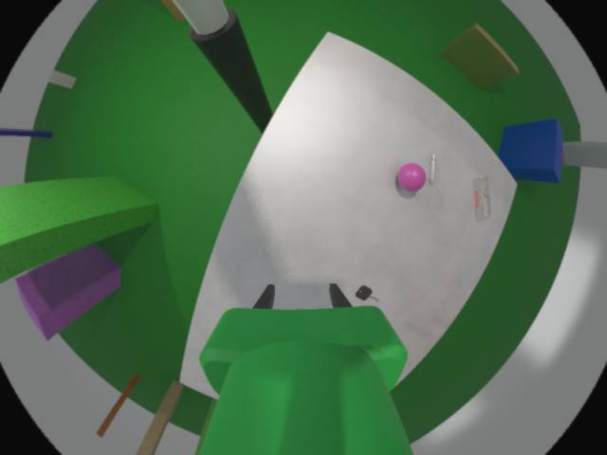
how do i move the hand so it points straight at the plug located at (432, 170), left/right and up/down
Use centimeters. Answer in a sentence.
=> Move 20.8 cm to the right and 12.5 cm up.
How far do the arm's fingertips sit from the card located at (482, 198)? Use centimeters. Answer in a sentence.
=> The fingertips are 38.4 cm from the card located at (482, 198).
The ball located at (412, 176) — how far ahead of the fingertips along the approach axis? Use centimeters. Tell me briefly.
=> 8.7 cm or so.
